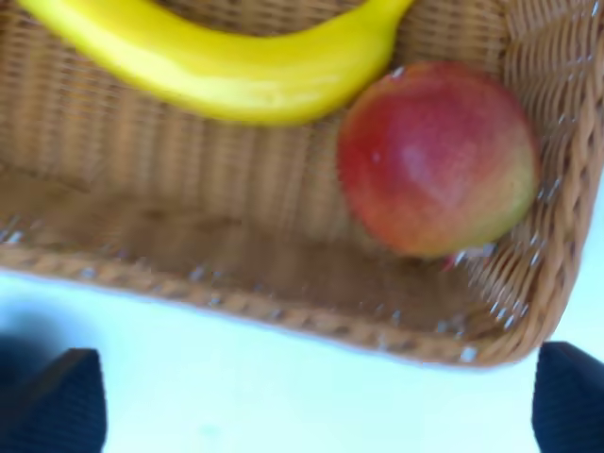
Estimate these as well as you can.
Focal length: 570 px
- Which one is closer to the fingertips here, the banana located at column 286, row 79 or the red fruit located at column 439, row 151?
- the red fruit
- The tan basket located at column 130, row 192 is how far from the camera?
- 29 cm
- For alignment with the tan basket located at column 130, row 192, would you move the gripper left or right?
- left
